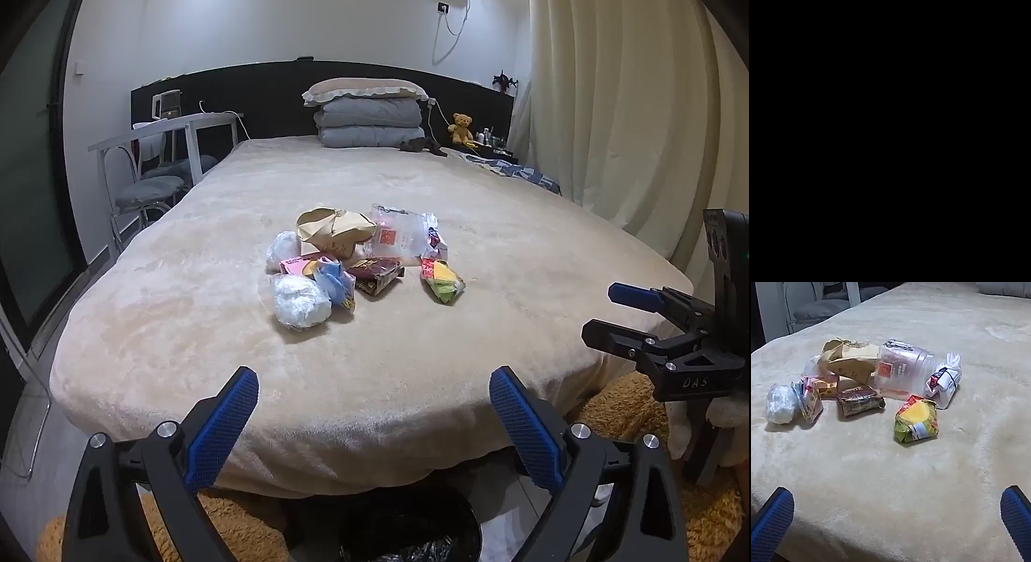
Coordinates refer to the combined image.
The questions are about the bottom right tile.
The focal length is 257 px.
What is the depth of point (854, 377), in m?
0.377
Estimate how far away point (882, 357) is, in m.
0.336
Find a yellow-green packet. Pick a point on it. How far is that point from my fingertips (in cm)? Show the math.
Where the fingertips would meet: at (897, 490), depth ≈ 12.9 cm
Yellow-green packet: at (916, 421), depth ≈ 28.5 cm
Forward = object depth − fingertip depth = 28.5 − 12.9 = 15.6 cm
Right of the fingertips ≈ 2.3 cm
Down from the fingertips ≈ -3.5 cm
Straight-line distance = √(forward² + right² + down²) = √(15.6² + 2.3² + (-3.5)²) = 16.2 cm
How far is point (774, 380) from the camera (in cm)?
42.0
